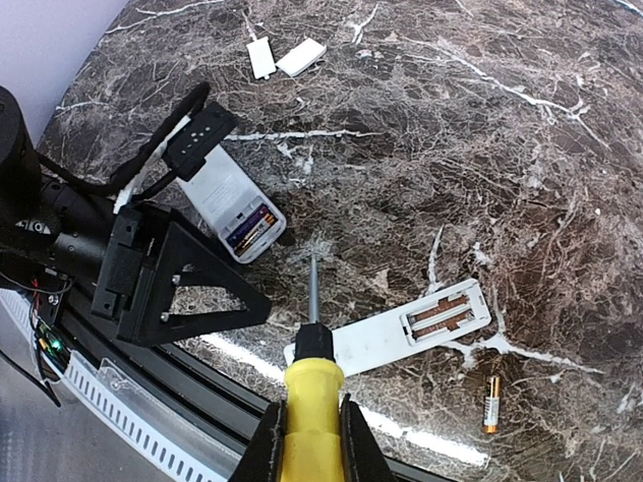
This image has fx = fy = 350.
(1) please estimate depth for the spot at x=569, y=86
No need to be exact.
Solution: In camera coordinates, the spot at x=569, y=86 has a depth of 10 in.
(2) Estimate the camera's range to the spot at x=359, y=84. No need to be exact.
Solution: The distance from the camera to the spot at x=359, y=84 is 12 in.
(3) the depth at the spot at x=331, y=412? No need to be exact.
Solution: The distance between the lens and the spot at x=331, y=412 is 3 in.
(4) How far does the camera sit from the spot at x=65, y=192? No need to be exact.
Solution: Relative to the camera, the spot at x=65, y=192 sits at a depth of 7 in.
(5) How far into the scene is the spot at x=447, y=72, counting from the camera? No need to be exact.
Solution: Measured from the camera, the spot at x=447, y=72 is 11 in away.
